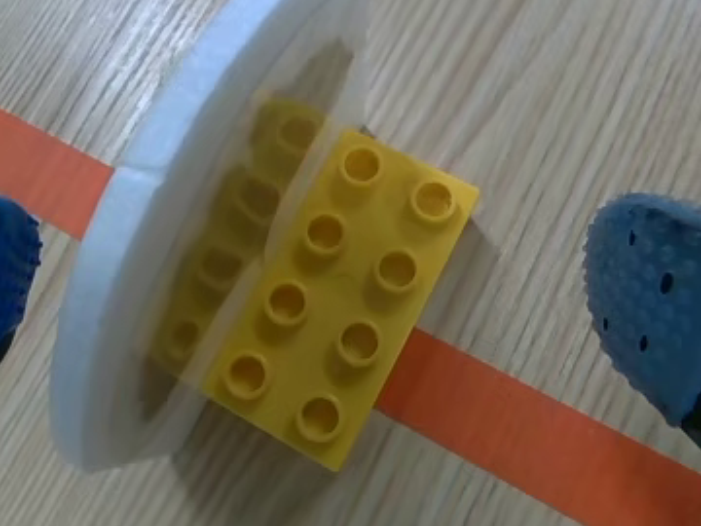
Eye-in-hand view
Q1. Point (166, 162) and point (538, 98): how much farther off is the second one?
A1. 9.5 centimetres

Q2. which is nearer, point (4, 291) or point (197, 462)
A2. point (4, 291)

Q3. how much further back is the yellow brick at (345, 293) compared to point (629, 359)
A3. 4.8 centimetres

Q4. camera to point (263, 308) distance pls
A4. 15.5 centimetres

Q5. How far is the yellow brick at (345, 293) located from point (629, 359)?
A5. 6.2 centimetres

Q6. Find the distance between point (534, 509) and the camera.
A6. 17.0 centimetres

